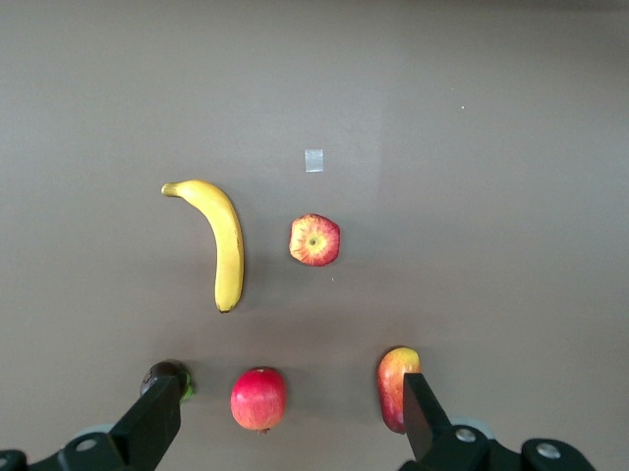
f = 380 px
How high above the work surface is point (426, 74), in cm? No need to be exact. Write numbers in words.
zero centimetres
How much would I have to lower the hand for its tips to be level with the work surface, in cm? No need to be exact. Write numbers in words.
thirty-seven centimetres
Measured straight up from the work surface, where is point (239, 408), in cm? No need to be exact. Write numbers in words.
six centimetres
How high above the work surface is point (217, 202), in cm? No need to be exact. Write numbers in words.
three centimetres
